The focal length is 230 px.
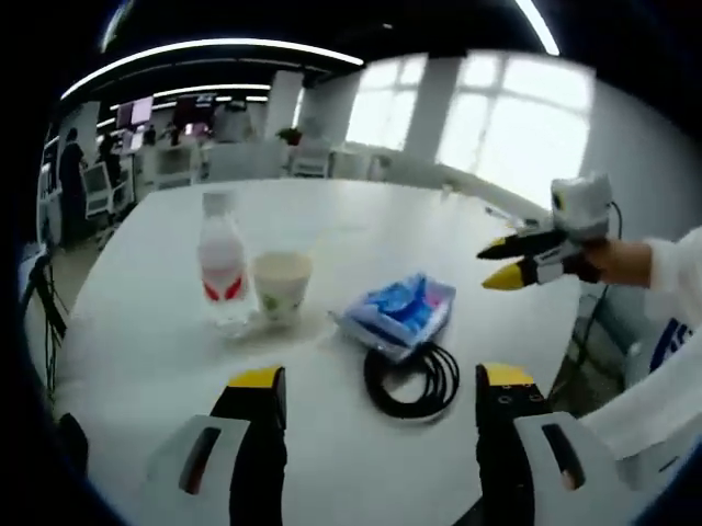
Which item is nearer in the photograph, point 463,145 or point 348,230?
point 348,230

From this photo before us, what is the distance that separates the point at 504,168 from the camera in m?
2.058

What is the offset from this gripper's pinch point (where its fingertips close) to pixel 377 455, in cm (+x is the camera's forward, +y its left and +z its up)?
(4.6, -0.7, -12.7)

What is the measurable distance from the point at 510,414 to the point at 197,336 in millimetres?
322

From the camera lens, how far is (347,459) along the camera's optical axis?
16.1 cm

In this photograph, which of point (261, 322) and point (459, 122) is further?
point (459, 122)

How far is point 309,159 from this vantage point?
2.911 meters

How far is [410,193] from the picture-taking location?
4.037ft

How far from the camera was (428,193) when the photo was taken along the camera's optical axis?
137.4cm

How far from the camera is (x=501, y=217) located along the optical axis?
1.357 meters

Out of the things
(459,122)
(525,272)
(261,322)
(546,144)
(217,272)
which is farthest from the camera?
(459,122)

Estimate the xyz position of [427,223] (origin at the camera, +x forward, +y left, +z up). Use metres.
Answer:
(0.811, -0.195, 0.167)

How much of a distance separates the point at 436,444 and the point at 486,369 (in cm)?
16.5

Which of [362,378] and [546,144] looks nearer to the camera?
[362,378]

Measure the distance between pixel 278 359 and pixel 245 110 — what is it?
275.6cm

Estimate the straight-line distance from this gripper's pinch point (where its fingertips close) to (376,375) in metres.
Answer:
0.136

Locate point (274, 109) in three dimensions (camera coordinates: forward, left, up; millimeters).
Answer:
(4031, 2241, 3660)

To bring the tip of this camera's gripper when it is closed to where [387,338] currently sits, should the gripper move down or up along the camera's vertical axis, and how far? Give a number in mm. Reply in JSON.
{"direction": "down", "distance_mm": 26}

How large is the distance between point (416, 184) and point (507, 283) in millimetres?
3045

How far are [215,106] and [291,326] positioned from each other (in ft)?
11.083

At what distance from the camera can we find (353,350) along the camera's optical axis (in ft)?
0.927

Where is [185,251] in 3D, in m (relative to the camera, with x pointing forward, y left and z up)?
(0.363, 0.384, 0.037)

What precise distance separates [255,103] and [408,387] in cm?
615.2

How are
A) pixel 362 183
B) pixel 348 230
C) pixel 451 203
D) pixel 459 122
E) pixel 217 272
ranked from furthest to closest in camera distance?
pixel 459 122 → pixel 451 203 → pixel 362 183 → pixel 348 230 → pixel 217 272

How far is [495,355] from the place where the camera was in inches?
12.39

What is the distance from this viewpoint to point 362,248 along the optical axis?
1.735 feet

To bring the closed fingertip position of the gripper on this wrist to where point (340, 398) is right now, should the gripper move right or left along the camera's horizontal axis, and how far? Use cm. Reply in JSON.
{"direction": "left", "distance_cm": 3.2}
